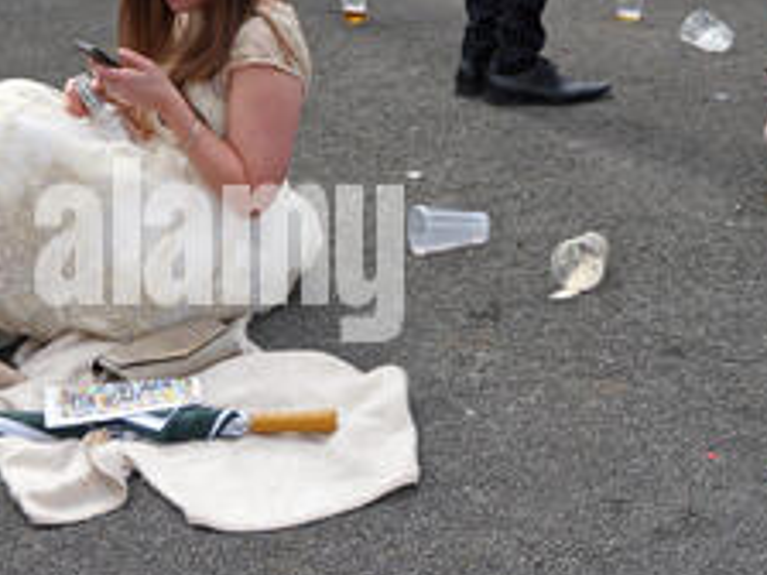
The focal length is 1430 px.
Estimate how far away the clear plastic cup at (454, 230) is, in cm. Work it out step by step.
Edges: (407, 230), (490, 230)
True span ≈ 21.8 cm
Apparent span = 490 - 407 = 83 px
Depth = focal length · true span / apparent span = 1430 · 21.8 / 83 = 375.6 cm
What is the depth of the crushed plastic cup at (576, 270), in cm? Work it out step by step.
Edges: (580, 234), (580, 296)
True span ≈ 15.2 cm
Apparent span = 296 - 234 = 62 px
Depth = focal length · true span / apparent span = 1430 · 15.2 / 62 = 350.6 cm
